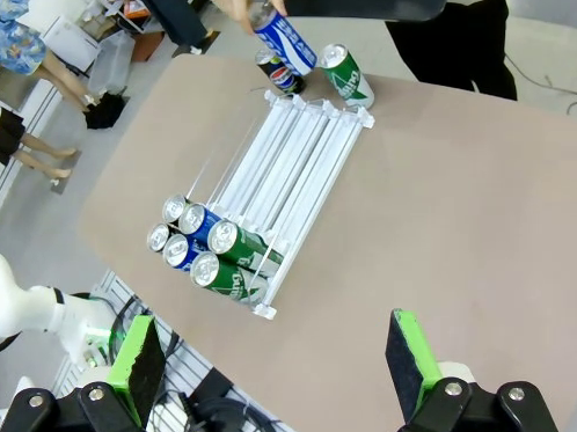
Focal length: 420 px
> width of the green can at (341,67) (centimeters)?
The green can at (341,67) has a width of 4.9 cm.
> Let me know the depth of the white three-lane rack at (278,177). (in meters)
The white three-lane rack at (278,177) has a depth from the camera of 0.761 m.
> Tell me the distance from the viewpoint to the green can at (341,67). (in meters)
In camera coordinates, the green can at (341,67) has a depth of 0.639 m.
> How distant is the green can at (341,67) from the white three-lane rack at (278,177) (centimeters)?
The estimated distance from the green can at (341,67) to the white three-lane rack at (278,177) is 23.2 cm.
